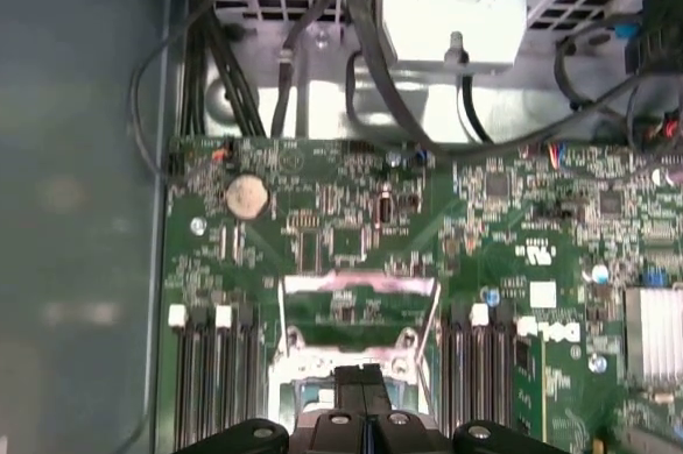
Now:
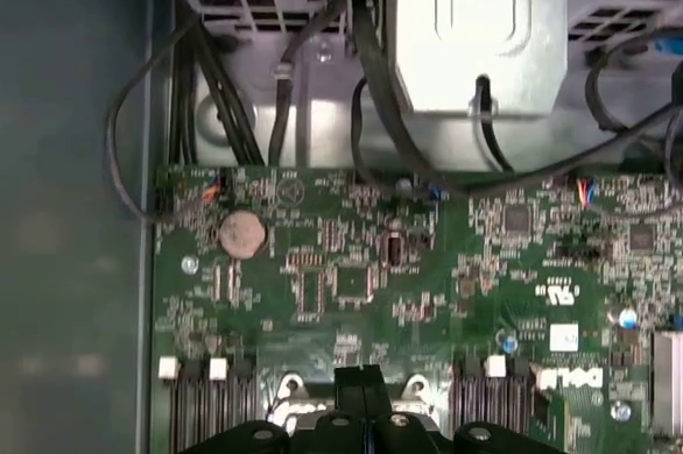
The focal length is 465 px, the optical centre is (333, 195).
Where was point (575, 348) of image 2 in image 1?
[553, 305]
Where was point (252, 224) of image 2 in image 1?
[256, 186]
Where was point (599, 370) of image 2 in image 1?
[576, 325]
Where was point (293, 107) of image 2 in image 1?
[293, 88]
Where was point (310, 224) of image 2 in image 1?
[309, 189]
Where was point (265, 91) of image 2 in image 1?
[268, 75]
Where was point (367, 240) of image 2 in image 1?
[361, 203]
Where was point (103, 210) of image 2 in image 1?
[124, 162]
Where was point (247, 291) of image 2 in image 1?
[251, 250]
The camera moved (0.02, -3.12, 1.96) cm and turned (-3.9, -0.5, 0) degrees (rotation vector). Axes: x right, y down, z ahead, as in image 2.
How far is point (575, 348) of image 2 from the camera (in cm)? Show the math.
In image 1: (553, 305)
Lens distortion: small
Corrected for the turn = (553, 305) rotated by (3.9, 0.5, 0) degrees = (555, 272)
Shift in y = 272 - 348 = -76 px
Pixels from centre = 272 - 195 = 77 px
Depth = (focal length · move down - pixels from centre · move ahead) / shift = (465 · (-3.12) - 77 · 1.96) / (-76) = (-1450.8 - 150.92) / (-76) = -1601.72 / (-76) = 21.1 cm
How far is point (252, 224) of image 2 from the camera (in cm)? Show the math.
In image 1: (256, 186)
Lens distortion: small
Corrected for the turn = (256, 186) rotated by (3.9, 0.5, 0) degrees = (260, 154)
Shift in y = 154 - 224 = -70 px
Pixels from centre = 154 - 195 = -41 px
Depth = (focal length · move down - pixels from centre · move ahead) / shift = (465 · (-3.12) - (-41) · 1.96) / (-70) = (-1450.8 - (-80.36)) / (-70) = -1370.44 / (-70) = 19.6 cm
